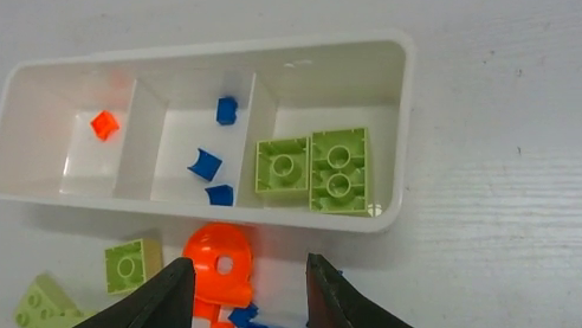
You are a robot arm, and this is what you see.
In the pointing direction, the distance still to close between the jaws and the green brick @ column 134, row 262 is 8 cm.
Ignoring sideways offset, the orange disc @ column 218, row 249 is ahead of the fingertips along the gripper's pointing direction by 8 cm.
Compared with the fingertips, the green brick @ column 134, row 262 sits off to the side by 8 cm left.
